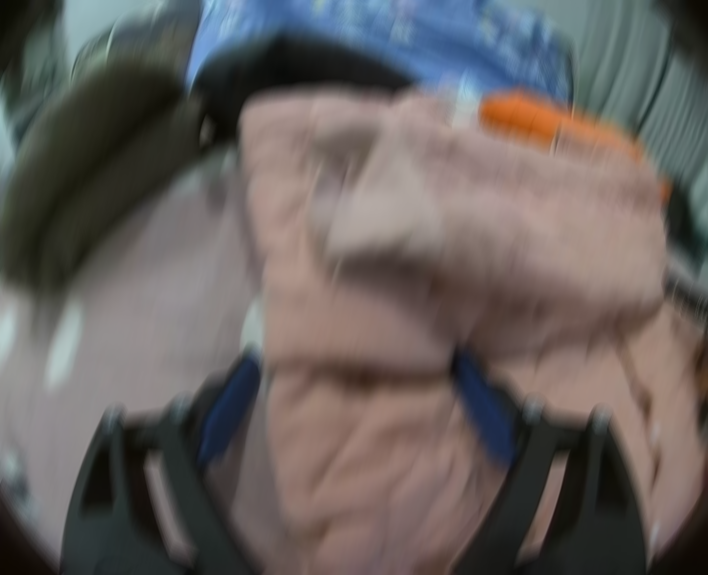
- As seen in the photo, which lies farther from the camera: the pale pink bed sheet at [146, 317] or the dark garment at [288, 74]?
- The dark garment
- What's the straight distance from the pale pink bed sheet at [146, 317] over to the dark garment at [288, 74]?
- 0.183 m
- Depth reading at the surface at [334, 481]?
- 0.067 m
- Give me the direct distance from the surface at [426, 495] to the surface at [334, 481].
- 0.031 m
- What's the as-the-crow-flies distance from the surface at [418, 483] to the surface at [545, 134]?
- 0.454 m
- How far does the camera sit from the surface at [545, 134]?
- 0.293 m
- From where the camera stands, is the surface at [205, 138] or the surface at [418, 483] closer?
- The surface at [418, 483]
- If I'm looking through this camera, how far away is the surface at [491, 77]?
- 0.680 m
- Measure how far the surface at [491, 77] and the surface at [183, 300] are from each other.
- 1.096 m
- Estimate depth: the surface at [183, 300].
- 0.120 m
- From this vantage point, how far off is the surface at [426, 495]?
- 0.067 m
